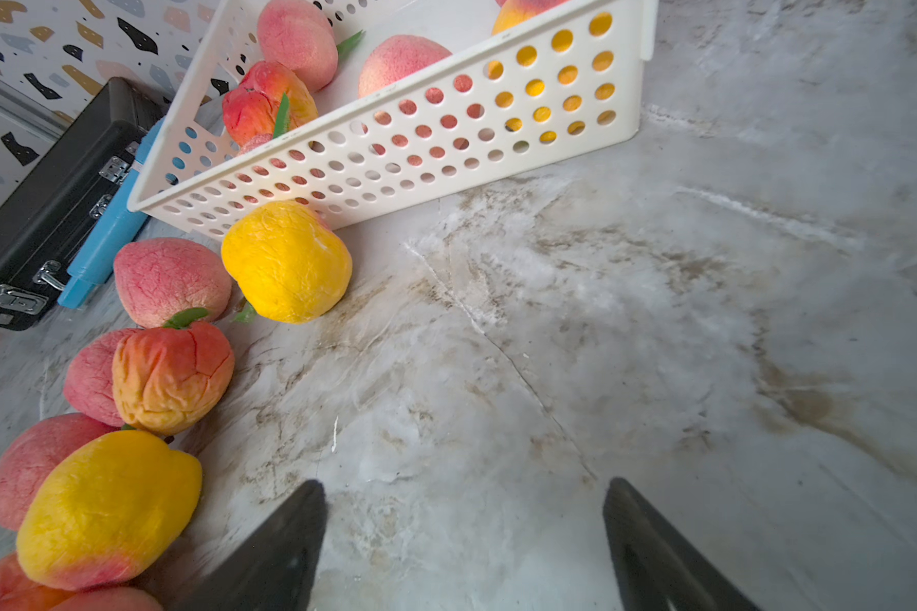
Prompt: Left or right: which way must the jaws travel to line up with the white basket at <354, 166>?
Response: Left.

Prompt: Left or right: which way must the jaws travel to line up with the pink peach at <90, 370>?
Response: Left.

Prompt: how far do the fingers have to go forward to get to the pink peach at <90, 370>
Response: 0.117 meters.

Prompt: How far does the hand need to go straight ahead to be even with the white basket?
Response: 0.151 meters.

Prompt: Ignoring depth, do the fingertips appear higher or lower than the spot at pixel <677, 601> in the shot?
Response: Higher.

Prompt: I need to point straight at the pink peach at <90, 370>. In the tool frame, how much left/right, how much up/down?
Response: Left 0.245 meters and down 0.050 meters.

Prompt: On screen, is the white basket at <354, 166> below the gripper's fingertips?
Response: No.

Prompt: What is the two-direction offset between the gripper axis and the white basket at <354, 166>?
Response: Left 0.067 meters and up 0.063 meters.

